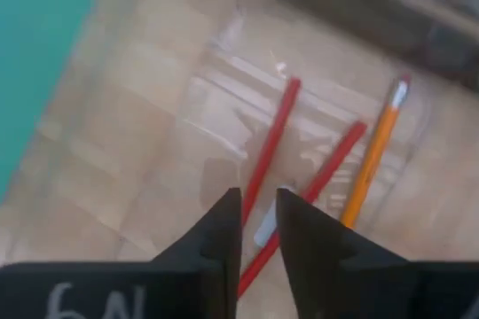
[INFO] lateral correction for the teal bin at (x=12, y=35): left
[INFO] the orange pencil horizontal offset from tool tip (cm; count right as positive): +7.5
[INFO] gripper approach offset of the teal bin (cm): 7.8
[INFO] the orange pencil forward offset from the gripper tips along the gripper's axis (cm): 6.3
